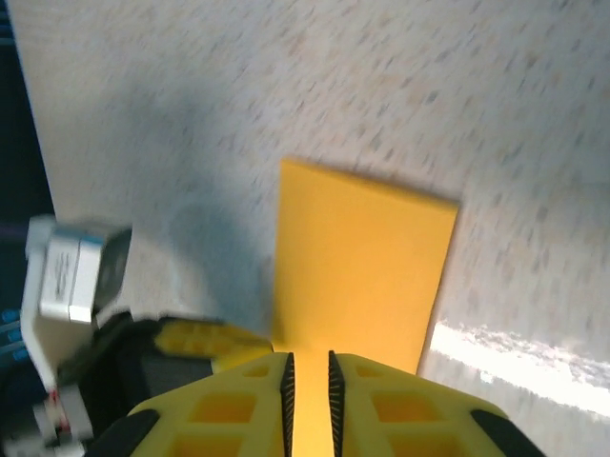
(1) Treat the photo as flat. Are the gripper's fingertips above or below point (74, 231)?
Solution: In the photo, the gripper's fingertips are below point (74, 231).
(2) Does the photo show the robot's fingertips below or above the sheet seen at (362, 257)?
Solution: The robot's fingertips appear below the sheet seen at (362, 257) in the photo.
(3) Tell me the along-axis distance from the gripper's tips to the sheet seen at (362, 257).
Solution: 7.7 centimetres from the fingertips.
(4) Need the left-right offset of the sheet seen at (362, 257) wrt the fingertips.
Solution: Should be 2.3 centimetres to the right.
